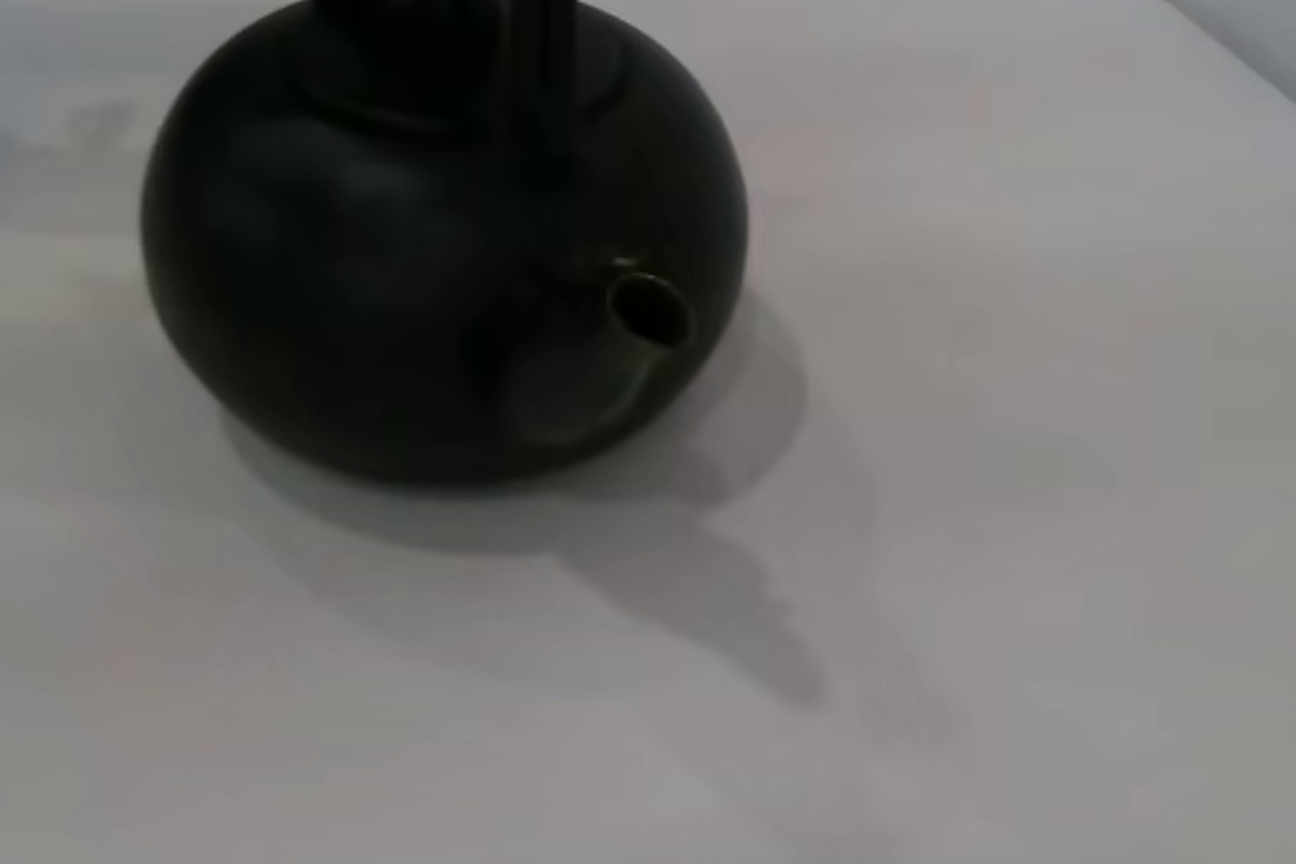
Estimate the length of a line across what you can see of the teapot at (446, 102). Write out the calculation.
Actual size ≈ 11.2 cm
Edge pixels: (270, 16), (746, 250)
Size in pixels = √((746 − 270)² + (250 − 16)²) = 530 px
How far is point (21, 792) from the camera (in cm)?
26.2
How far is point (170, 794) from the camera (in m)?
0.265
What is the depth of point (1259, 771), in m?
0.295
